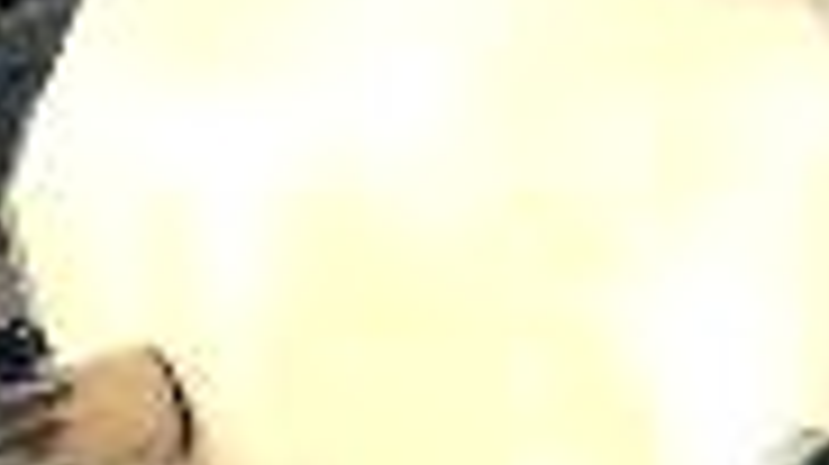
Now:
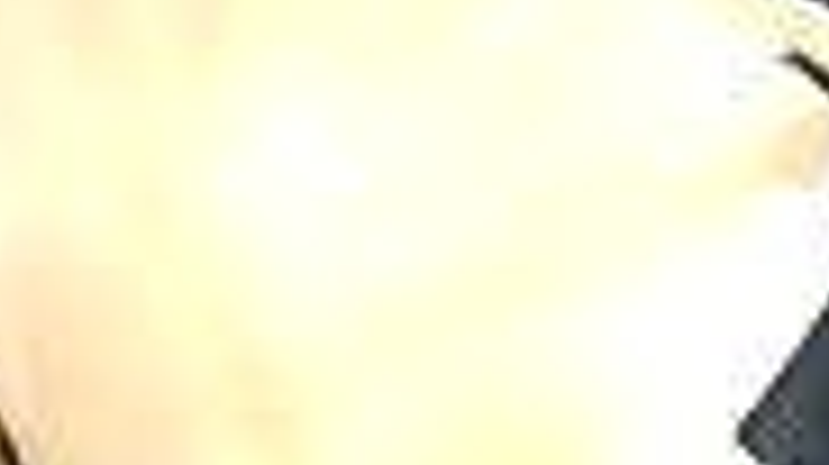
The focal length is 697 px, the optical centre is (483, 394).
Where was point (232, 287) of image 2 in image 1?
[621, 341]
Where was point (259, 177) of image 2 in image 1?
[683, 278]
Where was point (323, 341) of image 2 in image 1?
[705, 396]
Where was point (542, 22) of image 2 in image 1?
out of view
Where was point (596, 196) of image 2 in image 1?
out of view
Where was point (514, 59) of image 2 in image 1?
out of view
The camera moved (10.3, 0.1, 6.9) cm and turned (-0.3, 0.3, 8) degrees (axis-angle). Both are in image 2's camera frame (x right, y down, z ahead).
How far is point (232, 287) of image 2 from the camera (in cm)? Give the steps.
In image 1: (621, 341)
Lens distortion: too large to triangulate
Depth ≈ 16.2 cm
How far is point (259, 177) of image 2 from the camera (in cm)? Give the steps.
In image 1: (683, 278)
Lens distortion: too large to triangulate
Depth ≈ 14.1 cm
